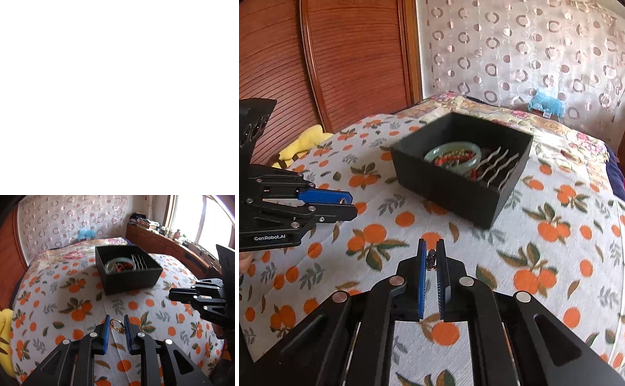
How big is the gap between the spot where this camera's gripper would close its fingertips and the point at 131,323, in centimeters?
3.5

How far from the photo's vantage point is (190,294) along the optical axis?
11.1 centimetres

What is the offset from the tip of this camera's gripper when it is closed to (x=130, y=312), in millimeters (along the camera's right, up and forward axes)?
(25, 2, 33)

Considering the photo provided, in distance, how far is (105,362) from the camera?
105 millimetres

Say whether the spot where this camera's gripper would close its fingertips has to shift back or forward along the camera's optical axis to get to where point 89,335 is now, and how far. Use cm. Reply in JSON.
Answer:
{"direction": "back", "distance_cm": 5.3}

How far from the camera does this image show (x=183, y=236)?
981mm

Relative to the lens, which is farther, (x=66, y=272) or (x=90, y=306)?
(x=66, y=272)

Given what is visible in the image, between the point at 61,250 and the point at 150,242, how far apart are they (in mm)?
1469

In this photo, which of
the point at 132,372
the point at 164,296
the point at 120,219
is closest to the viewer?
the point at 132,372

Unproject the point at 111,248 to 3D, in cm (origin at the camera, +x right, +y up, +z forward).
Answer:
(-1.5, 12.6, 22.3)

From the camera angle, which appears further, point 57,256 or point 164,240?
point 164,240

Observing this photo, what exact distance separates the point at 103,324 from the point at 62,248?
1.337 meters

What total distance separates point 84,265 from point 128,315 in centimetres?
18.7

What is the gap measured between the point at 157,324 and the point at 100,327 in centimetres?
11.2

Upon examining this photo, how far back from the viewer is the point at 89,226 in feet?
4.683

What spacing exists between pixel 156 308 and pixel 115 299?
8.8cm

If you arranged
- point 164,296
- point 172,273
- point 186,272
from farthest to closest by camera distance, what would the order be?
point 186,272, point 172,273, point 164,296

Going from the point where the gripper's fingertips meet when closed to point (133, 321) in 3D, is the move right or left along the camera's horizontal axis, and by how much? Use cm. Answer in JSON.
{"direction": "right", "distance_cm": 2.9}

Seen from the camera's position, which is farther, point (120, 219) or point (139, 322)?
point (120, 219)

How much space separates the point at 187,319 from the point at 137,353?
0.585 feet

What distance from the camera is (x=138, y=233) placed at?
5.005ft

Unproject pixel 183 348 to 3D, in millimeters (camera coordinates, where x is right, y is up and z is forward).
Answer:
(130, -105, 120)

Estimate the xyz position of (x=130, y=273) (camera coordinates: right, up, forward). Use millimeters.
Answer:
(22, 37, 152)

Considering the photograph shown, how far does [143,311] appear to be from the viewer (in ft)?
0.553

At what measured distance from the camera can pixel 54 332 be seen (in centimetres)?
11.9

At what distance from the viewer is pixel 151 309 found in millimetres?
173

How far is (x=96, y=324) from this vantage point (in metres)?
0.143
